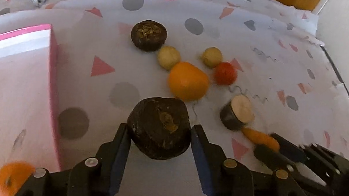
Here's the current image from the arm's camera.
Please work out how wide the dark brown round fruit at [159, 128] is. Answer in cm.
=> 4.1 cm
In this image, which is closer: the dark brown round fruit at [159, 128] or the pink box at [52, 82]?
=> the dark brown round fruit
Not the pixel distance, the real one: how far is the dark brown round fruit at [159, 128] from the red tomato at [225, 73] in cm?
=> 12.3 cm
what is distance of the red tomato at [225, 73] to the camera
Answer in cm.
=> 19.6 cm
